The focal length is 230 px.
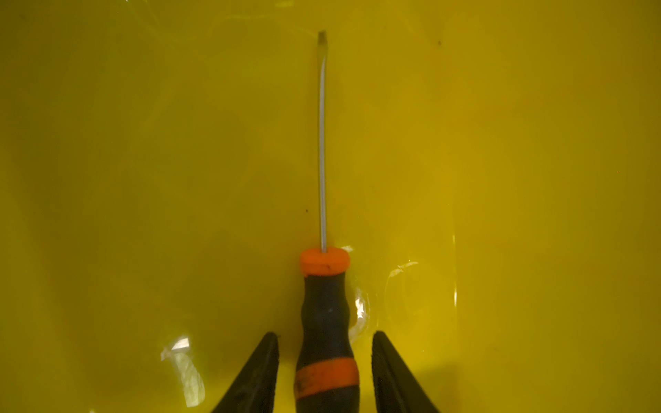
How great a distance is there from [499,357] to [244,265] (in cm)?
11.8

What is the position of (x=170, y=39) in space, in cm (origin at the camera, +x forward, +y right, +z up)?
(7.8, -5.3, 5.4)

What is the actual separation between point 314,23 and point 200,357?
0.438ft

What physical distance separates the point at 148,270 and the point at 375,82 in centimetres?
11.2

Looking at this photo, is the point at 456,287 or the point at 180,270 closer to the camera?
the point at 180,270

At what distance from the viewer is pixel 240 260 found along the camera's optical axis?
95 mm

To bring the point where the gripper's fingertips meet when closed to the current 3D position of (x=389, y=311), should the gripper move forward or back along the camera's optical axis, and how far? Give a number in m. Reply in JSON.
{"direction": "forward", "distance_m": 0.021}

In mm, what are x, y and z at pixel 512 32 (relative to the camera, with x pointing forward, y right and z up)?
(75, 60, 54)

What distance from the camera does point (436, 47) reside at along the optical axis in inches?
3.87

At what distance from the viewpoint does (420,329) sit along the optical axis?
4.74 inches

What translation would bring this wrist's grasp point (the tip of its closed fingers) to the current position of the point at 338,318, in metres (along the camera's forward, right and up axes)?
(-0.006, 0.006, 0.012)

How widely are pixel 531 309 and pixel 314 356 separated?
0.269ft

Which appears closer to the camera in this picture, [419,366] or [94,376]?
[94,376]

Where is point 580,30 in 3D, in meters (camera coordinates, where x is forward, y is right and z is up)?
(0.060, 0.066, 0.044)

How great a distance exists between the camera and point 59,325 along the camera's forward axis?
3.00 inches

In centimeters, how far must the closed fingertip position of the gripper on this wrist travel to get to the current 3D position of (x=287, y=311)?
2.1

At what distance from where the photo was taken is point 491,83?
3.30 inches

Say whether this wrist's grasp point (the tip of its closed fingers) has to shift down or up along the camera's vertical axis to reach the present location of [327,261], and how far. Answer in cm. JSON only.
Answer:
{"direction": "up", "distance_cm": 3.2}

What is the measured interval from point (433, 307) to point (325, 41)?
126mm

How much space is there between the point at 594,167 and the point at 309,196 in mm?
88

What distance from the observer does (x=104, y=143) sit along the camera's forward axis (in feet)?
0.254

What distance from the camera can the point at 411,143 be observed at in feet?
0.339

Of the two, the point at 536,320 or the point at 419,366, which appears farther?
the point at 419,366

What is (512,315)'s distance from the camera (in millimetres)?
93

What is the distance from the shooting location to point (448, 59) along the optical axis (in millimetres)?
97
